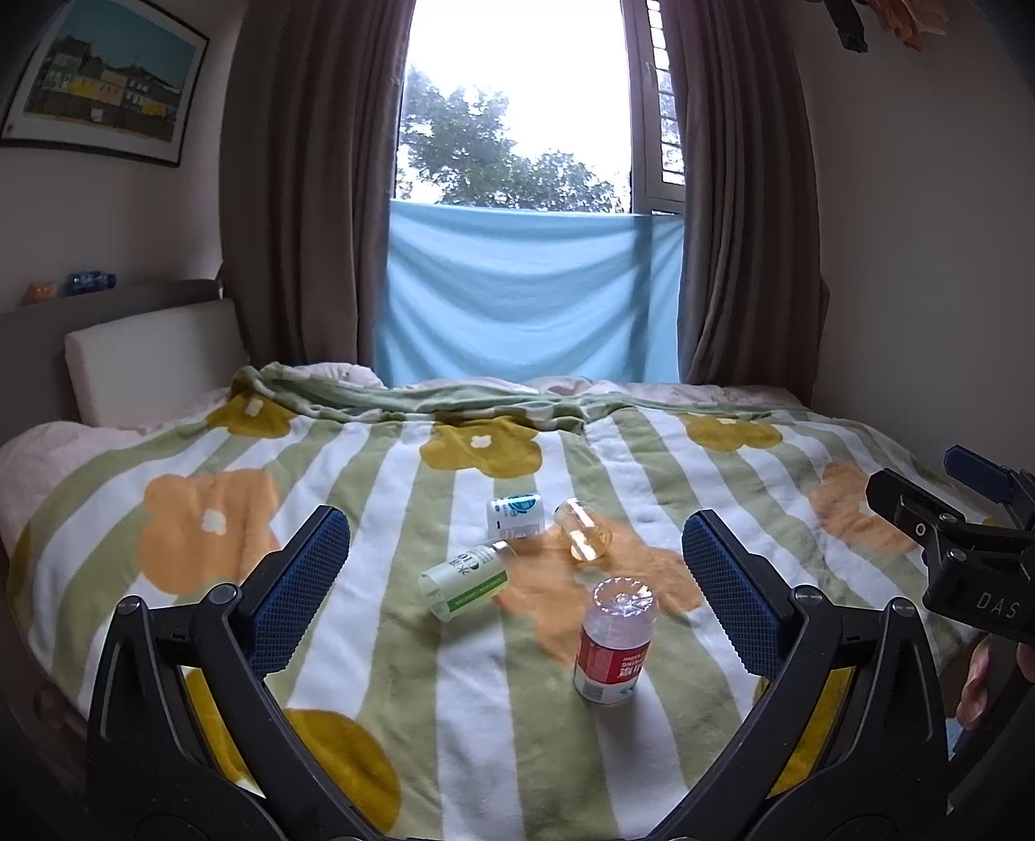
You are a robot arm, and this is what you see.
Question: Where in 3D space is the cup, relative to the camera? Use the camera axes x right, y down, z forward and give the answer in cm.
Answer: 8.8, 19.0, 50.5

Question: position of the green-labelled bottle wrt camera, x right, y down, z forward, units cm?
Answer: -5.6, 19.6, 38.7

Question: Please provide the camera-relative position of the white jar as an (x, y, z) triple in cm, using the convention x right, y down, z forward.
Answer: -0.3, 16.4, 52.7

